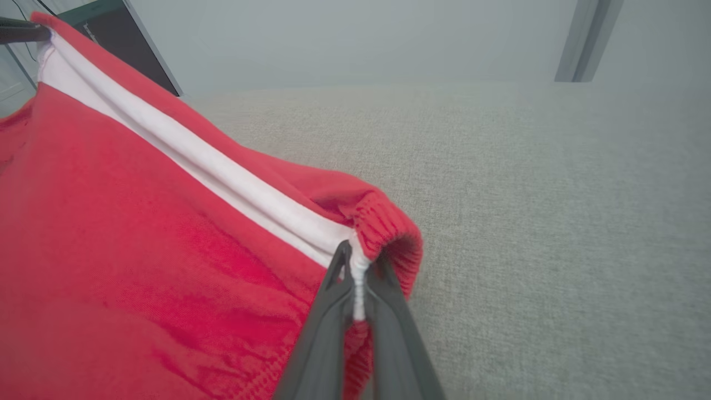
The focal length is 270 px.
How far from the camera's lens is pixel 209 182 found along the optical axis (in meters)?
0.161

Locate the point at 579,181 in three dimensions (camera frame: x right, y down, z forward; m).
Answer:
(0.140, -0.011, 0.167)

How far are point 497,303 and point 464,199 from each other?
0.213 feet

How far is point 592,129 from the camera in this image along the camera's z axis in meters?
0.207

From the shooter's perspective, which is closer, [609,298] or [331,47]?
[609,298]

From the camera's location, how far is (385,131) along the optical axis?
23.7cm

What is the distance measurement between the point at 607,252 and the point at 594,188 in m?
0.048

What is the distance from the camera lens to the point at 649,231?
136 mm

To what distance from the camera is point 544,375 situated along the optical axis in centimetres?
10.1

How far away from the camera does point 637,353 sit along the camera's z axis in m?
0.100

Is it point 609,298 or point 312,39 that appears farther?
point 312,39

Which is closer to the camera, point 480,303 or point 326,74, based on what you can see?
point 480,303

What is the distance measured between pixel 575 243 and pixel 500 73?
495 mm

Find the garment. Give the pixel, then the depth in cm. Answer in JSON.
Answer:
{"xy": [138, 250], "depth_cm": 14.5}

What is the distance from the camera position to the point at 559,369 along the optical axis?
10.1 centimetres

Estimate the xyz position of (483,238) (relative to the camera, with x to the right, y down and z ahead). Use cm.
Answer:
(6.9, 2.1, 14.5)

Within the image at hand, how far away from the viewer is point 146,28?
65.8 centimetres

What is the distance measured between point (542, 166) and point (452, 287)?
11.3 centimetres
